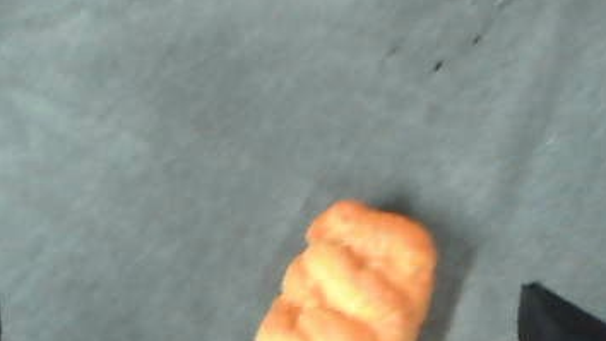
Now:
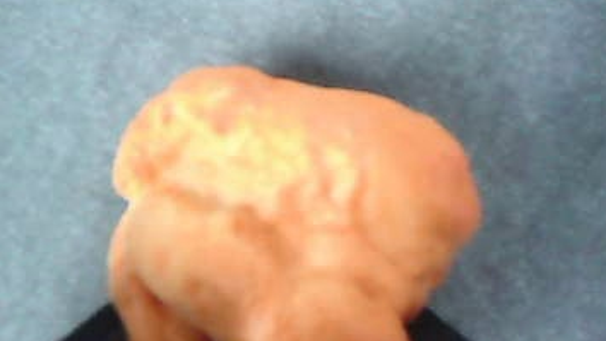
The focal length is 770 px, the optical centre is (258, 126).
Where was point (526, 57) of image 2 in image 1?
[476, 218]
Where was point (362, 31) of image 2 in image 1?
[411, 200]
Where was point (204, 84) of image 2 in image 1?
[338, 204]
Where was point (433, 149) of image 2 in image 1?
[409, 232]
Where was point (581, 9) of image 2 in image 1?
[501, 201]
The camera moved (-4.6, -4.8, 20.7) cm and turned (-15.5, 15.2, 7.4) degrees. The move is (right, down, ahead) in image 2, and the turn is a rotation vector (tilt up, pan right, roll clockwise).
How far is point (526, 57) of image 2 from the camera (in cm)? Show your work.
Same point in image 1: (476, 218)
Lens distortion: small
Corrected for the turn = (476, 218) rotated by (15.5, -15.2, -7.4) degrees = (263, -7)
Disparity in x = 263 - 526 = -263 px
Pixels from centre = 263 - 258 = 5 px
Depth = (focal length * move right - pixels from centre * move ahead) / disparity = (770 * (-4.6) - 5 * 20.7) / (-263) = (-3542 - 103.5) / (-263) = -3645.5 / (-263) = 13.9 cm
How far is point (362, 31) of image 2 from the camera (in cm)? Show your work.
Same point in image 1: (411, 200)
Lens distortion: small
Corrected for the turn = (411, 200) rotated by (15.5, -15.2, -7.4) degrees = (199, -17)
Disparity in x = 199 - 362 = -163 px
Pixels from centre = 199 - 258 = -59 px
Depth = (focal length * move right - pixels from centre * move ahead) / disparity = (770 * (-4.6) - (-59) * 20.7) / (-163) = (-3542 - (-1221.3)) / (-163) = -2320.7 / (-163) = 14.2 cm
